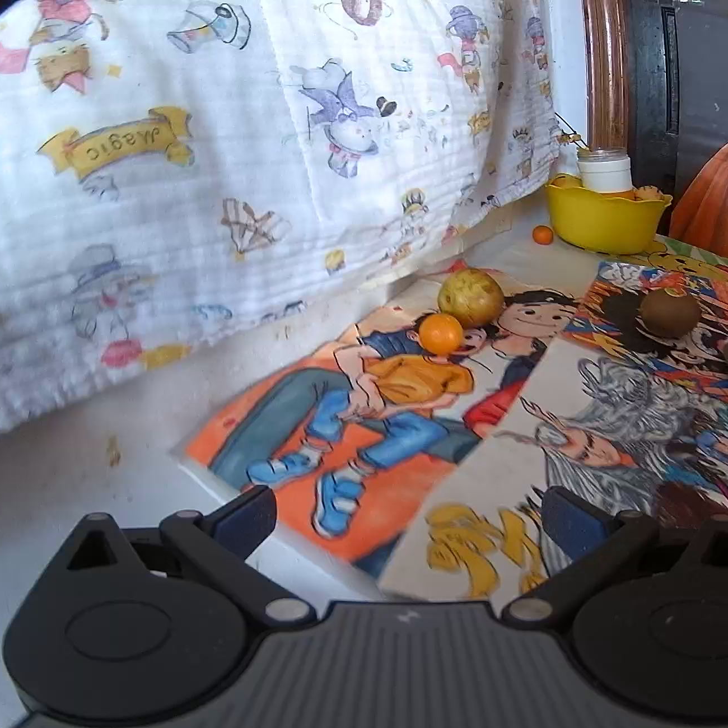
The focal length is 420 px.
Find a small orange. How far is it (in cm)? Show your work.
Pixel: (441, 334)
Edges: (417, 334), (464, 334)
Size in pixels = 464 - 417 = 47 px
Physical size: about 3.7 cm
Distance from the camera = focal length * physical size / size in pixels = 420 * 3.7 / 47 = 33.1 cm
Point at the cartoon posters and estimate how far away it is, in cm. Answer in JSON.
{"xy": [383, 415], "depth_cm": 26.3}
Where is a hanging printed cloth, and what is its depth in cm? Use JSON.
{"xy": [238, 168], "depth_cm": 17.3}
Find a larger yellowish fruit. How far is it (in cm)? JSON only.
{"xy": [470, 297], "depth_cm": 34.0}
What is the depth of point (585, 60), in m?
0.527
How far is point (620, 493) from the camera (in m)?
0.199
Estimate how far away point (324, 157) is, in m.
0.205
